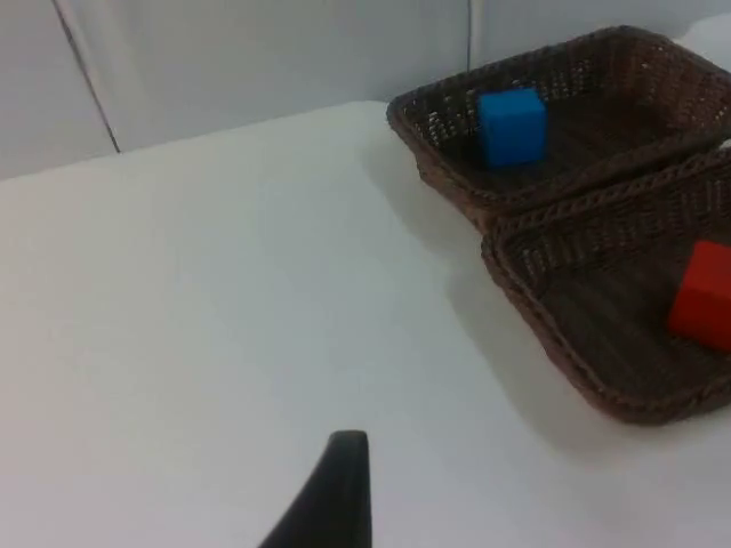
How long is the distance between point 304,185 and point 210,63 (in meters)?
0.162

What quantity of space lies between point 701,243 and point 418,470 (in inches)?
9.89

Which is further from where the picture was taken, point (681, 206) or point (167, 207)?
point (167, 207)

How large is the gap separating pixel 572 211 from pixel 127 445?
363 mm

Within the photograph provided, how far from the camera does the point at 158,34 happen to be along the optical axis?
26.67 inches

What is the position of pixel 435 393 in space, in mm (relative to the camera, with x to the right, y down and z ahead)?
(46, 76, 497)

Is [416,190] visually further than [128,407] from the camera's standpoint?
Yes

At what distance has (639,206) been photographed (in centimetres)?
54.3

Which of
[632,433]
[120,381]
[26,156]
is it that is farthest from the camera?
[26,156]

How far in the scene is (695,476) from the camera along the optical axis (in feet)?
1.430

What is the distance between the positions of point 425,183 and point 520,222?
16.3 centimetres

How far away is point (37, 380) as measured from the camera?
536 mm

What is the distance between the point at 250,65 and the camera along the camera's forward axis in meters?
0.726

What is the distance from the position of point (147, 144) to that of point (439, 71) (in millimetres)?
330

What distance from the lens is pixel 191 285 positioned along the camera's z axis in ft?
1.958

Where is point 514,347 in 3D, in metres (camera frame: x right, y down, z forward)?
(0.107, 0.045, 0.520)

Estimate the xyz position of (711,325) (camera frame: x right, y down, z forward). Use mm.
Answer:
(229, 26, 475)

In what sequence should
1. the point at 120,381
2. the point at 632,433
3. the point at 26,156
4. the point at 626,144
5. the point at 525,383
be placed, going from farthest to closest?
1. the point at 26,156
2. the point at 626,144
3. the point at 120,381
4. the point at 525,383
5. the point at 632,433

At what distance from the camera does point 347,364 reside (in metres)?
0.521

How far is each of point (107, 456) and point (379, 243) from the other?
27.6cm

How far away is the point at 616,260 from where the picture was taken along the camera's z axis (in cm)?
55.4

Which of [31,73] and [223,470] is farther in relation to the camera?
[31,73]

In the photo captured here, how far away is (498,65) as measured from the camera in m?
0.670
